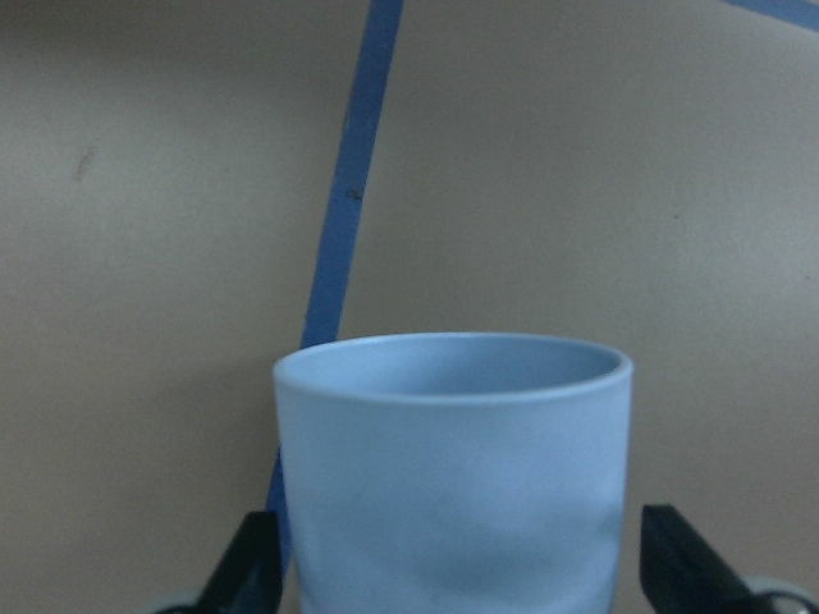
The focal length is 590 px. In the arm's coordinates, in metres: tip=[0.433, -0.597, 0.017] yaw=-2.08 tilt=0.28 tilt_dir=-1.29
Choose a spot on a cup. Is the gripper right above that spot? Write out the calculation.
Cup: pixel (456, 473)
Where the gripper would land: (456, 523)
Offset right in the image ≈ -0.012 m
Offset up in the image ≈ 0.022 m
Image right, in the arm's axes = (cos(yaw), sin(yaw)) = (cos(-2.08), sin(-2.08)) = (-0.487, -0.873)
Image up, in the arm's axes = (-sin(yaw), cos(yaw)) = (0.873, -0.487)
Move = offset right · image right + offset up · image up = -0.012 · (-0.487, -0.873) + 0.022 · (0.873, -0.487) = (0.025, 0.000) m
Goal = tip + move = (0.433, -0.597) + (0.025, 0.000) = (0.458, -0.597) m
Length of the move = √(0.025² + 0.000²) = 0.025 m
Lined up (within 0.02 m)? 0.025 ≥ 0.02, so no
